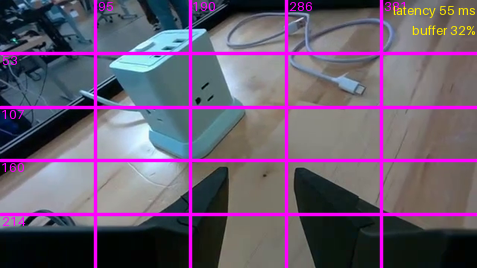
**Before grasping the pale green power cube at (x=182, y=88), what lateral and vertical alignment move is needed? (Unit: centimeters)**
left: 5.5 cm, up: 2.6 cm

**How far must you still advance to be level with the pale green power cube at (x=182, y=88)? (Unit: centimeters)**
9.1 cm

